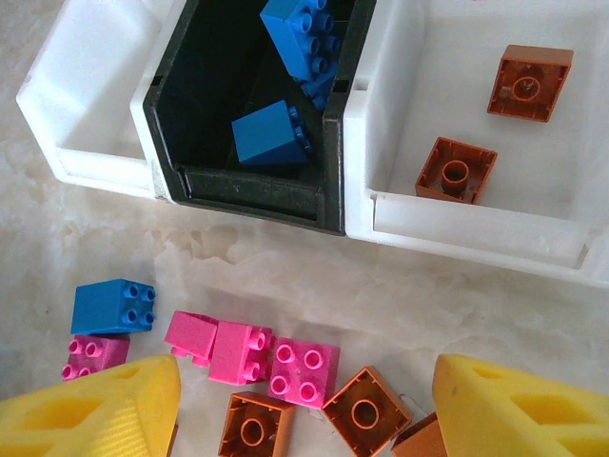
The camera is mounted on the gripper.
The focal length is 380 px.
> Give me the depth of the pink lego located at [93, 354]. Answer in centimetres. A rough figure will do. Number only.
24
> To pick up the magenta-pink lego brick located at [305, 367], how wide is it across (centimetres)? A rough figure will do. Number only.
3
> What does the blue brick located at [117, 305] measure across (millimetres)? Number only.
33
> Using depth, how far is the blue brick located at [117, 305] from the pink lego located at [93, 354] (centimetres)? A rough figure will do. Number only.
4
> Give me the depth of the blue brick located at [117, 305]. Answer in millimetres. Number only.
236
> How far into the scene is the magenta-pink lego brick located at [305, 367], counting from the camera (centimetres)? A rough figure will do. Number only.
20
